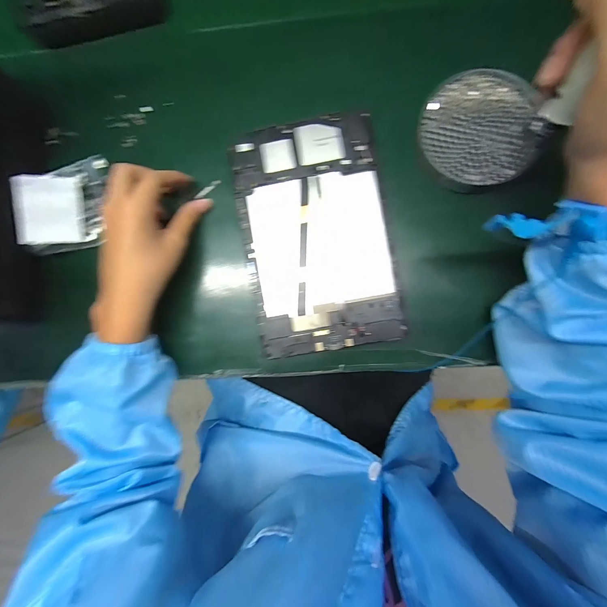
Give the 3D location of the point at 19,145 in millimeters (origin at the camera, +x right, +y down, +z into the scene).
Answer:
(-317, -176, 308)

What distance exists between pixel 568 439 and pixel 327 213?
0.292 meters

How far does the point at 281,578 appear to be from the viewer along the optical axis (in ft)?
0.662

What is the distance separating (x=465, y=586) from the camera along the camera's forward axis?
18.7 centimetres

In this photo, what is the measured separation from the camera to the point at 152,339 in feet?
0.929

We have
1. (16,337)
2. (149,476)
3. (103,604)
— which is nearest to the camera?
(103,604)

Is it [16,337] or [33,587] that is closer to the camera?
[33,587]

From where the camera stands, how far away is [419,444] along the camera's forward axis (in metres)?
0.384

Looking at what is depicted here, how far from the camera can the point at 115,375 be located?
24.9 centimetres

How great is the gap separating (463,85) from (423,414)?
17.78 inches

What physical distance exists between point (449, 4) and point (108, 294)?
558 mm

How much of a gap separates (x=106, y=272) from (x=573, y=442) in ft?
1.414

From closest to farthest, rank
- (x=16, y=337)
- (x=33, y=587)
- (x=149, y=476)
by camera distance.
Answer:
(x=33, y=587) < (x=149, y=476) < (x=16, y=337)

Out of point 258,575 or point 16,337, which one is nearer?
point 258,575

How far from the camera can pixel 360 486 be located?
29.5 centimetres

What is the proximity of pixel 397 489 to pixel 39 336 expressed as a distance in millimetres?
469

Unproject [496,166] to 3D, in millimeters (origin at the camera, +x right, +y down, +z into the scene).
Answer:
(195, -138, 279)

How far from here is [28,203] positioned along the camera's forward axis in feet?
0.945

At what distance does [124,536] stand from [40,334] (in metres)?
0.280

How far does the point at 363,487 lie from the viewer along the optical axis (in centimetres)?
29.4

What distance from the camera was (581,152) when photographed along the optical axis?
16.7cm

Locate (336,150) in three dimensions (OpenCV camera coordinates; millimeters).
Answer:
(34, -159, 288)
